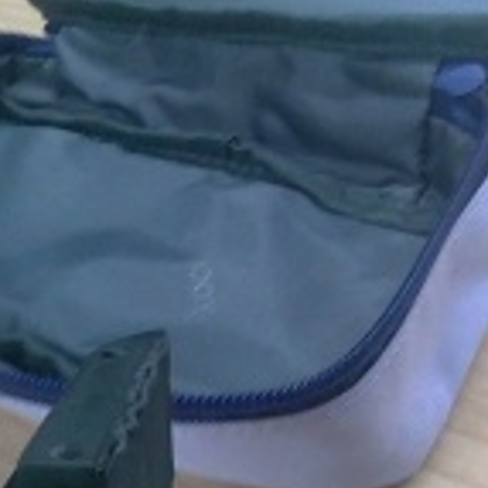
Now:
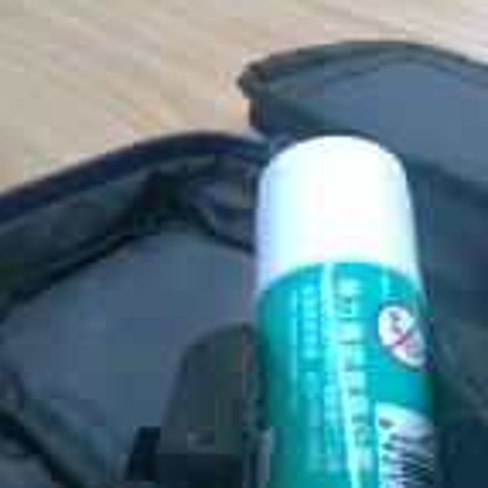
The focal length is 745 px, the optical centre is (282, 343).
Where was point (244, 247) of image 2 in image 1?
[47, 123]
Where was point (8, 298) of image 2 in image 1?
out of view
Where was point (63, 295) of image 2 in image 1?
out of view
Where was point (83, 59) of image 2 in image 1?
out of view
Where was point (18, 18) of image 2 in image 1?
out of view
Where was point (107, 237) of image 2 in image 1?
out of view
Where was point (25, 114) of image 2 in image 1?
out of view
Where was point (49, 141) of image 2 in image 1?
out of view
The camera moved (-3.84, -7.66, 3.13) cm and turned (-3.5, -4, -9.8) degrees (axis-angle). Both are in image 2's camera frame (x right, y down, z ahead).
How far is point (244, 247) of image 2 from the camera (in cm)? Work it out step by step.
Same point in image 1: (47, 123)
Lens distortion: small
With the camera's turn undone = (47, 123) rotated by (3.5, 4, 9.8) degrees = (143, 44)
Parallax in y = 44 - 247 = -203 px
Pixels from centre = 44 - 343 = -299 px
Depth = (focal length * move down - pixels from centre * move ahead) / parallax = (745 * (-7.66) - (-299) * 3.13) / (-203) = (-5706.7 - (-935.87)) / (-203) = -4770.83 / (-203) = 23.5 cm
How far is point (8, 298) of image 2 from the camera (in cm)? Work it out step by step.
Same point in image 1: out of view, so can't triangulate
Depth: about 21.9 cm
